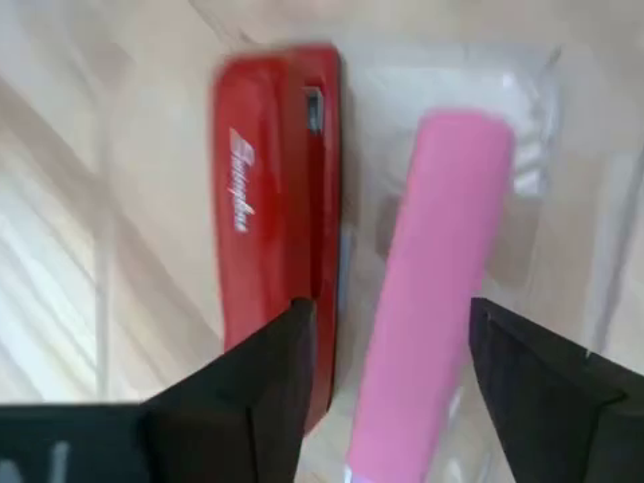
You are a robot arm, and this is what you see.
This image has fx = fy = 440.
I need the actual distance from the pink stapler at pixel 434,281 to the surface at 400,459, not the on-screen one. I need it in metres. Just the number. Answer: 0.073
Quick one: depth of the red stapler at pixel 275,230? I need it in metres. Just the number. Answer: 0.166
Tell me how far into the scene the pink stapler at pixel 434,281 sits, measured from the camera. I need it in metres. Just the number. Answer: 0.134
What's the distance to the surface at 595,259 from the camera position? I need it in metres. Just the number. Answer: 0.183
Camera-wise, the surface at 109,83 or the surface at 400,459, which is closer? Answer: surface at 400,459
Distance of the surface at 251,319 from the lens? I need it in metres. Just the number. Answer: 0.178
